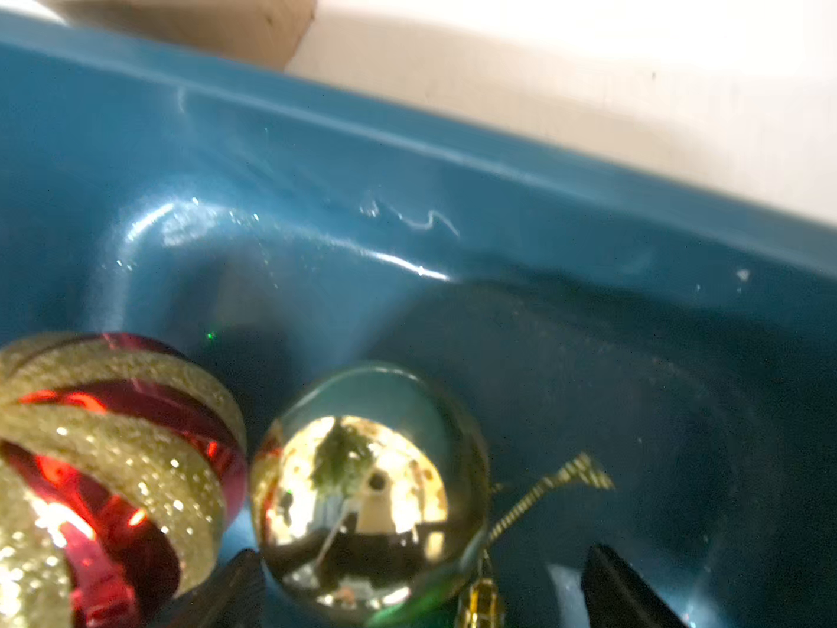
Give me the in-plane correction for aiming the gripper at the gold bauble seen at column 370, row 496. Measure in centimetres. Use a full sentence.
In the plane normal to the approach direction, the tool must move to align with the gold bauble seen at column 370, row 496 by 1.0 cm left and 2.7 cm up.
